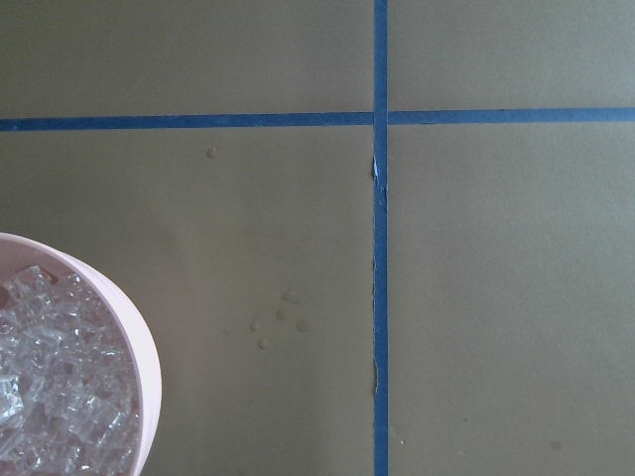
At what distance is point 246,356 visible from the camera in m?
0.344

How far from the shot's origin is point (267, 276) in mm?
347

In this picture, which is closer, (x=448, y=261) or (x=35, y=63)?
(x=448, y=261)

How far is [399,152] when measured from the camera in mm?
346

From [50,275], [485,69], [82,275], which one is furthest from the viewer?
[485,69]

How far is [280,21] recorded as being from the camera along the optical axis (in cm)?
35.8

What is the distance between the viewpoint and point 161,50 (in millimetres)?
362

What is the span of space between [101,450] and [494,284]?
0.956 ft

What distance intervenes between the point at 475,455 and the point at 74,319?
0.297 meters

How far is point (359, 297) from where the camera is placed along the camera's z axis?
0.342m

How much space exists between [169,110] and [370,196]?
0.171 meters

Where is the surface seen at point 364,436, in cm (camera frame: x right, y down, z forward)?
(3.4, 14.7, 33.6)

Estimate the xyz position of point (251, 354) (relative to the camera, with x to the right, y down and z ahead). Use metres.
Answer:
(-0.050, 0.089, 0.344)

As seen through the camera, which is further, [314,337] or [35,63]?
[35,63]

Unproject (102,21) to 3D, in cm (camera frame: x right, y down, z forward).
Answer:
(-17.3, -17.3, 36.7)

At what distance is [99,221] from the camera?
1.171 ft

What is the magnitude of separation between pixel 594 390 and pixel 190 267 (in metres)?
0.309

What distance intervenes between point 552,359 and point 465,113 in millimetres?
191

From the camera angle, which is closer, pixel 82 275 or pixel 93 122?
pixel 82 275

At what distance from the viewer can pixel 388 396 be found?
33.6 cm

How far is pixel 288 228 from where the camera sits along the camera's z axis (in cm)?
34.8

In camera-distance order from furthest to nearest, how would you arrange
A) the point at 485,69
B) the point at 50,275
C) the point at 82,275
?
the point at 485,69
the point at 50,275
the point at 82,275

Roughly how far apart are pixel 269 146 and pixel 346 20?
0.376 ft
